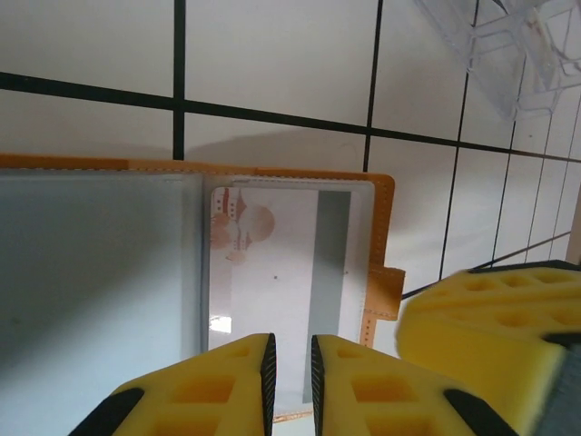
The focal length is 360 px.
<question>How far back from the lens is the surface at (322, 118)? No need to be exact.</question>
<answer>0.16 metres</answer>
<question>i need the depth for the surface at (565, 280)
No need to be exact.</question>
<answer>0.11 metres</answer>
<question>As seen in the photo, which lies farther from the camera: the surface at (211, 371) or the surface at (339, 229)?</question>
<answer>The surface at (339, 229)</answer>
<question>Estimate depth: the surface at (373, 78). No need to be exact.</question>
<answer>0.18 metres</answer>
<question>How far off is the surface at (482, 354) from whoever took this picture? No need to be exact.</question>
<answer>0.09 metres</answer>
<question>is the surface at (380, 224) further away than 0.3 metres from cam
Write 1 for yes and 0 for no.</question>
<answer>0</answer>
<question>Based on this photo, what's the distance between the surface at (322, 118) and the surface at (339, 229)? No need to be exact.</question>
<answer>0.06 metres</answer>
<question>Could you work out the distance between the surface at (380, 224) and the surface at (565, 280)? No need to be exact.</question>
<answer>0.06 metres</answer>
